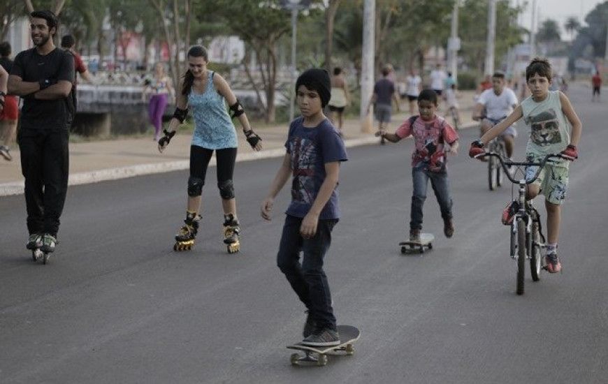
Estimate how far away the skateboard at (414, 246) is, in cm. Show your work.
Edge pixels: (400, 251), (434, 237)
Actual size ≈ 32.1 cm
Apparent size = √((434 - 400)² + (251 - 237)²) = 37 px
Focal length ≈ 1330 px
Depth = focal length × actual size / apparent size = 1330 × 32.1 / 37 = 1153.9 cm
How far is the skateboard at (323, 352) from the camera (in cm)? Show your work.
Edge pixels: (289, 361), (360, 333)
Actual size ≈ 40.4 cm
Apparent size = √((360 - 289)² + (361 - 333)²) = 76 px
Depth = focal length × actual size / apparent size = 1330 × 40.4 / 76 = 707.0 cm
